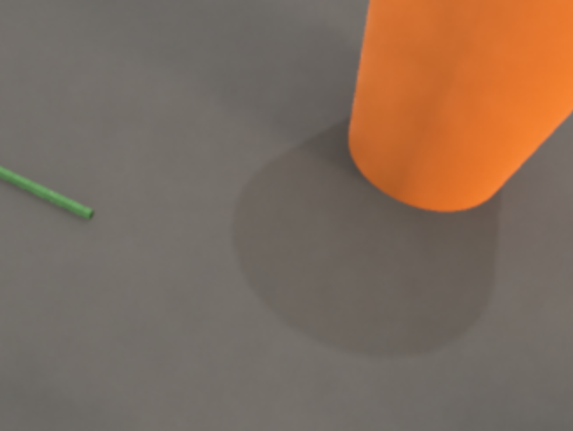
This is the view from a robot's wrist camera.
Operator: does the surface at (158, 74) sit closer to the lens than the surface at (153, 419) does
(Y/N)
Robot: N
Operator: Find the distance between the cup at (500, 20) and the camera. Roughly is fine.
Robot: 17 centimetres
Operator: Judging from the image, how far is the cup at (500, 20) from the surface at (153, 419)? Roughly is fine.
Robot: 14 centimetres
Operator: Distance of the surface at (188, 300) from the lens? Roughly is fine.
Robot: 20 centimetres
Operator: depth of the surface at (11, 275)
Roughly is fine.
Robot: 20 centimetres
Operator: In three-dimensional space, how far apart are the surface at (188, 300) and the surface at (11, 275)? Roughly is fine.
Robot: 6 centimetres
